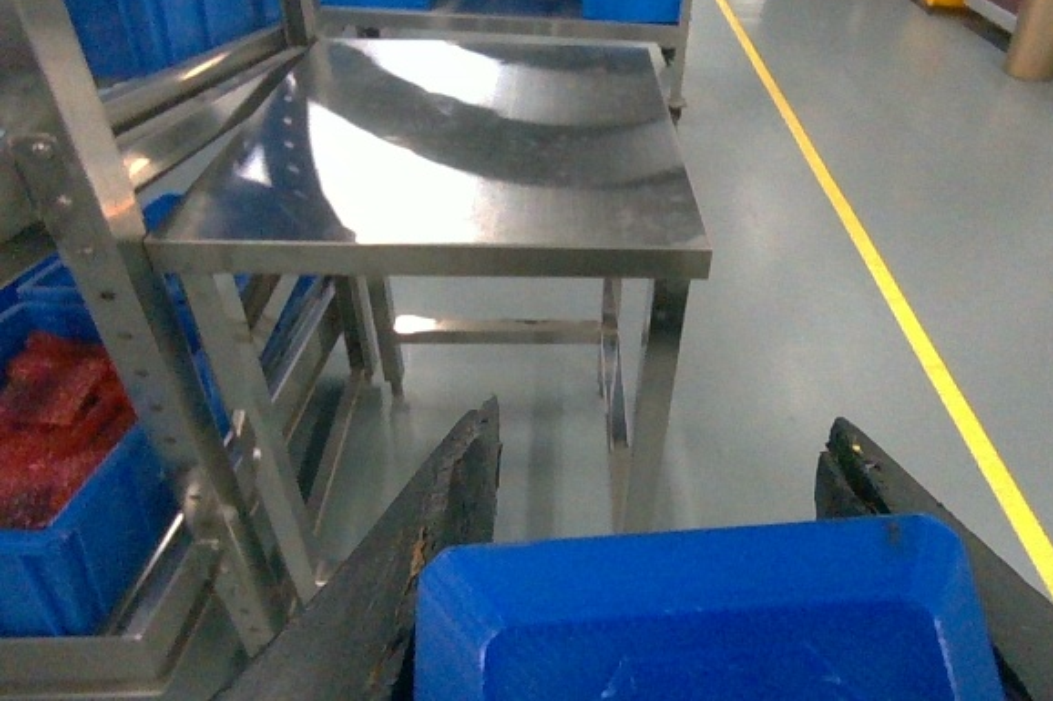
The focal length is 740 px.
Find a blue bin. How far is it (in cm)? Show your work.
Pixel: (702, 619)
Edge pixels: (418, 608), (981, 608)
Span in pixels = 981 - 418 = 563 px
Actual span ≈ 4.6 cm
Depth = focal length * actual span / span in pixels = 740 * 4.6 / 563 = 6.0 cm
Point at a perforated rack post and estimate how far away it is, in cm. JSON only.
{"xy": [110, 284], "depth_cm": 66.7}
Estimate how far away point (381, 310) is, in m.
1.480
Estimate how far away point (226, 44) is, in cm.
101.6
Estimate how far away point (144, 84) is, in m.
0.803
